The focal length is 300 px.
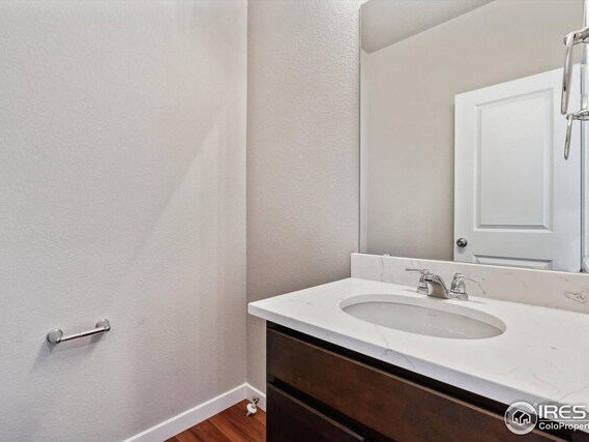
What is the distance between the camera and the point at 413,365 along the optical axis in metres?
0.60

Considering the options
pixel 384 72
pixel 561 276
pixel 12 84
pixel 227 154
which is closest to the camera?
pixel 561 276

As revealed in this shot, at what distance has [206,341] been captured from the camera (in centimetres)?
160

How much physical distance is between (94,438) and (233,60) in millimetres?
1899

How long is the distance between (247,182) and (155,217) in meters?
0.56

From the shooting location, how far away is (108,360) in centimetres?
128

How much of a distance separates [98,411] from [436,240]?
1.53 metres

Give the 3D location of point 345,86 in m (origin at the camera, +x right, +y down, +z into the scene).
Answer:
(0.23, -0.62, 1.39)

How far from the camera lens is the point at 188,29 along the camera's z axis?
4.94 ft

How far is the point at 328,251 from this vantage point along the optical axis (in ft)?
4.66

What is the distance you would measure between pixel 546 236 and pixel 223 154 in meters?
1.44

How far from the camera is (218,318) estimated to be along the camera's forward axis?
5.41ft

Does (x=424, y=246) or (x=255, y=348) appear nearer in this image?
(x=424, y=246)

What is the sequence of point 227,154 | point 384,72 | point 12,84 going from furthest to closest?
1. point 227,154
2. point 384,72
3. point 12,84

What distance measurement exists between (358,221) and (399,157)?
33 cm

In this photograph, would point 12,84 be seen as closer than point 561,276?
No

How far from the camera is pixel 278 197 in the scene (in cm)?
160

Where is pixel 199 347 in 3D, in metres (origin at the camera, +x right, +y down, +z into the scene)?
(-0.49, 0.65, 1.57)

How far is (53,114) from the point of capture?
45.0 inches

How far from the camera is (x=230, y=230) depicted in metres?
1.70

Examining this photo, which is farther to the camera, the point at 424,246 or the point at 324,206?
the point at 324,206

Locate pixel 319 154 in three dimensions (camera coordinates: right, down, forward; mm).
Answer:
(119, -316, 1443)

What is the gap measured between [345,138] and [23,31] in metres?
1.26
